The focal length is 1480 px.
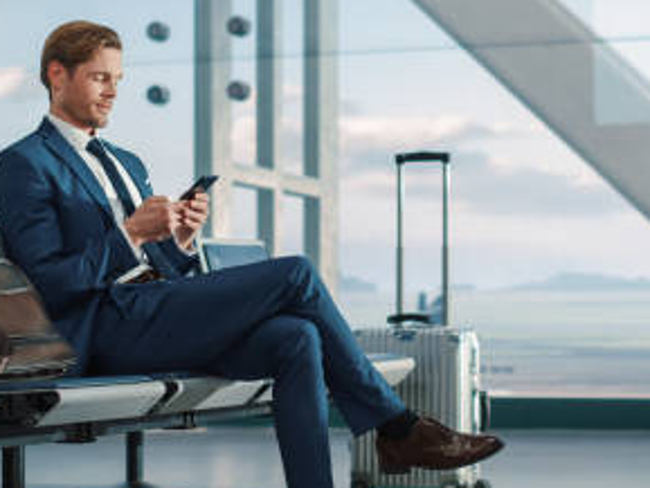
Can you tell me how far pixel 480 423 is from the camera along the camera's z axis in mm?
4801

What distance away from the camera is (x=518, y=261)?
22.3 ft

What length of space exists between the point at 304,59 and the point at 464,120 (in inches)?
32.7

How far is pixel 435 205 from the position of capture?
6799 mm

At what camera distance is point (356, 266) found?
696cm

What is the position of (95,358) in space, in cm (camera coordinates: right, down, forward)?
(-53, 26, 342)

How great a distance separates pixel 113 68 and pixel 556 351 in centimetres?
328

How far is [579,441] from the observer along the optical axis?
6.44 meters

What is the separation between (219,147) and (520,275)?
156 cm

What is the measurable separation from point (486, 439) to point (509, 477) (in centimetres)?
180

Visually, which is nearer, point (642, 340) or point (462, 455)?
point (462, 455)

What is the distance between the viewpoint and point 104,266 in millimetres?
3393

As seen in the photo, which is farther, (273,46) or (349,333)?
(273,46)

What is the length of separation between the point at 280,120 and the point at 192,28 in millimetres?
622

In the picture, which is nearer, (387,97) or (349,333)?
(349,333)

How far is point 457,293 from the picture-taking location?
6.82 meters

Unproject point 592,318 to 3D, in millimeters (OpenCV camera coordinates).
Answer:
(1192, 331, 6556)

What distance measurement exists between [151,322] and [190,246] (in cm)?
44

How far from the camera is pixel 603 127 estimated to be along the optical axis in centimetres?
681

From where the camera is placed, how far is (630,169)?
6773 mm

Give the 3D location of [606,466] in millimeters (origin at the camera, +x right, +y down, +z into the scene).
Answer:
(1063, 842, 5565)
